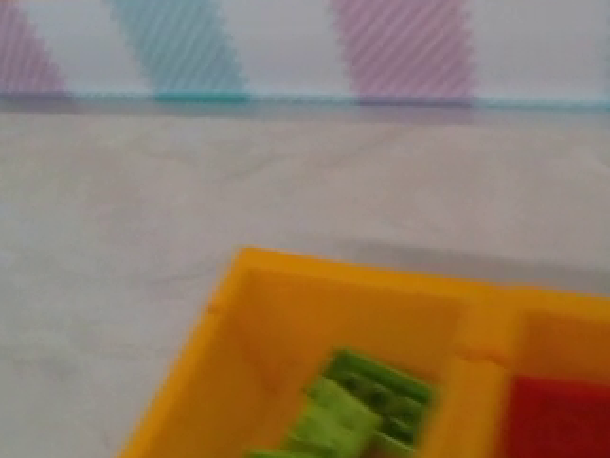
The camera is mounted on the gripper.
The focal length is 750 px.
Length of the straight line joining the surface at x=527, y=61 and the surface at x=576, y=175 (mm)?
=> 92 mm
I'd like the distance from the camera to the surface at x=203, y=193. Report lengths in mm.
=> 498 mm
Compute the depth of the surface at x=449, y=328 in camera coordinates. Report lengths in mm.
=> 298 mm
Checking: how far is the surface at x=88, y=449 from the surface at x=311, y=288 (mm)?
=> 156 mm
How far apart are the surface at x=203, y=193 and the surface at x=493, y=430 in real space, point to point (mm)?
=> 298 mm
As seen in the photo, which lies farther from the camera: the surface at x=576, y=175 or the surface at x=311, y=288?
=> the surface at x=576, y=175
